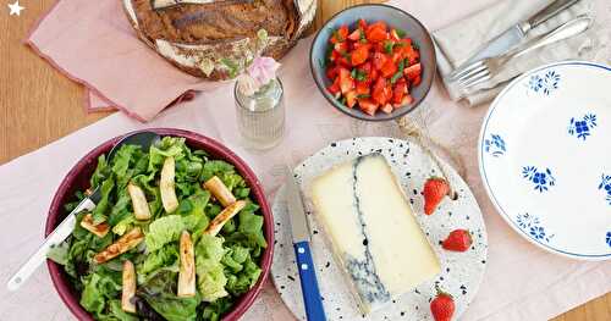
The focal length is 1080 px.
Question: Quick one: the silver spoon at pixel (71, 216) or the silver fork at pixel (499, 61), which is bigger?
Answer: The silver spoon

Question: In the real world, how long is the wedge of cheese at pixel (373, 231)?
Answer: About 0.17 meters

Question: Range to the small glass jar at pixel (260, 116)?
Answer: About 1.30 meters

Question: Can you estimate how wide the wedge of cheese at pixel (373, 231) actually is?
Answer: About 0.10 meters

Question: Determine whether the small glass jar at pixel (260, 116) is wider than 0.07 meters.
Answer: No

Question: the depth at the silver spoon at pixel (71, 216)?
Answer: About 1.18 meters

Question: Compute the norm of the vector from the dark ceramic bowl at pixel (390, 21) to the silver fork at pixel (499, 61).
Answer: About 0.15 meters

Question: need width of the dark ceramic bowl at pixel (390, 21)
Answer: About 0.15 meters

